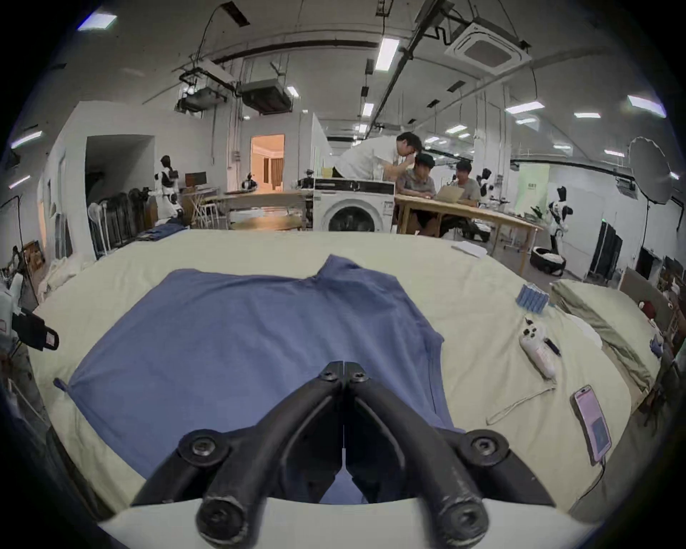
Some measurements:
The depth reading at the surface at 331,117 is 6.26 m.
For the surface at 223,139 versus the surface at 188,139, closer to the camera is the surface at 188,139.
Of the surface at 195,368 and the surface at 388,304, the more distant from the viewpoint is the surface at 388,304.
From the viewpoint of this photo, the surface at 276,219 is 1.97 m away.
